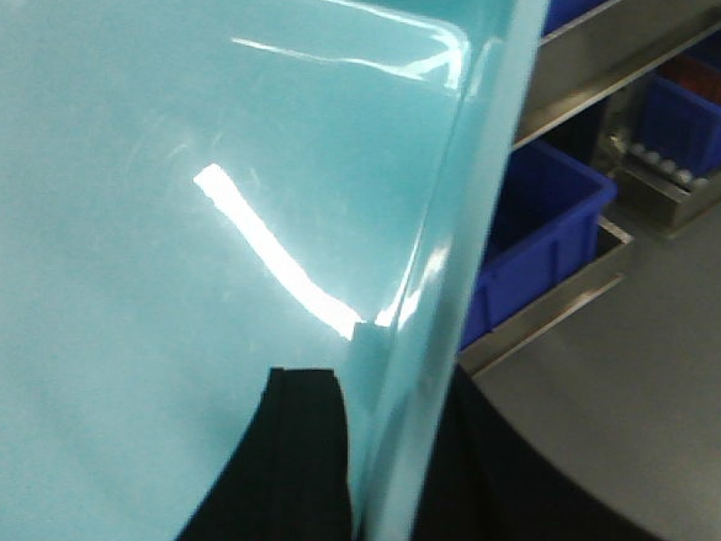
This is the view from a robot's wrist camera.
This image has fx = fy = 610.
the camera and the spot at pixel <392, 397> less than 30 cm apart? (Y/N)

Y

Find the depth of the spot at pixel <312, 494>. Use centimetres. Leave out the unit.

7.9

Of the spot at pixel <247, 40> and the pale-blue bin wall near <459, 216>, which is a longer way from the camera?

spot at pixel <247, 40>

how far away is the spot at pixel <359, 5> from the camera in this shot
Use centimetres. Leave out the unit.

17.2

